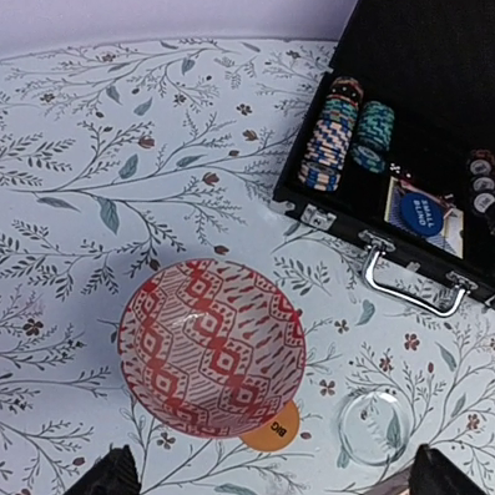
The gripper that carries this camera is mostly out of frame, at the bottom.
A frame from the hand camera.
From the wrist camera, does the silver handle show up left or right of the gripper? right
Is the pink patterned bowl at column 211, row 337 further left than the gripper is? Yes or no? Yes.
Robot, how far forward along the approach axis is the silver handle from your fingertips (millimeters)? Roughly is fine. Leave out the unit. 284
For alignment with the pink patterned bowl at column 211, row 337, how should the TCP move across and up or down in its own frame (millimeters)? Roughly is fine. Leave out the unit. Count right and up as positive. (-46, -95)
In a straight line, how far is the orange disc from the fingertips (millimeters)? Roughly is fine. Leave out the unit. 206
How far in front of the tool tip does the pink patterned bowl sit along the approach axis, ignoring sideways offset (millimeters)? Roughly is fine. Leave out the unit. 186
